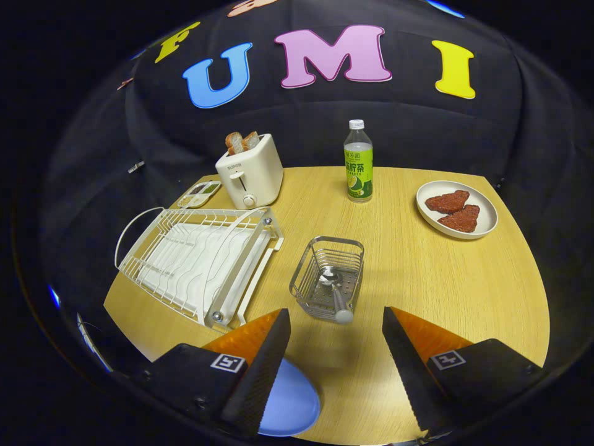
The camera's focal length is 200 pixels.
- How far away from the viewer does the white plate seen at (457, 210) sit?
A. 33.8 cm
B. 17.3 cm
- A. 33.8 cm
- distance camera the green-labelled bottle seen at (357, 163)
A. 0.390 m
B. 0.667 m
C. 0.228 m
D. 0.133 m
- A. 0.390 m
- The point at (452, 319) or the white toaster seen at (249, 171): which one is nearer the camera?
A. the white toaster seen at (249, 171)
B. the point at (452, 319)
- B. the point at (452, 319)
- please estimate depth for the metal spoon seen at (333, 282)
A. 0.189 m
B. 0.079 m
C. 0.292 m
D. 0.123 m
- C. 0.292 m
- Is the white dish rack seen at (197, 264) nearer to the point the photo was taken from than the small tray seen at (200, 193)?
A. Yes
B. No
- A. Yes
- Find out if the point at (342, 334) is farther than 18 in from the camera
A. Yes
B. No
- B. No
